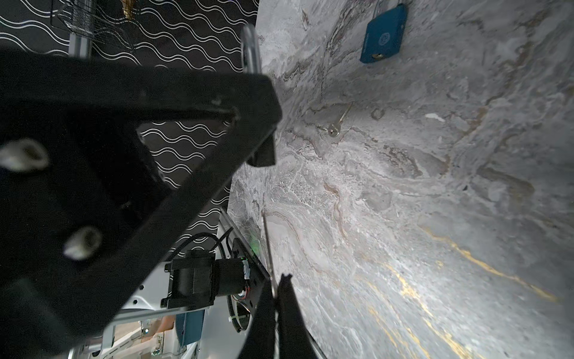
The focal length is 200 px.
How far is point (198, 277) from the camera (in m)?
0.335
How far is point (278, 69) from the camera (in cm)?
40.7
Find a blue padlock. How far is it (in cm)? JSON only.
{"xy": [385, 27], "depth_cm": 18.3}
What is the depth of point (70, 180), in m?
0.050
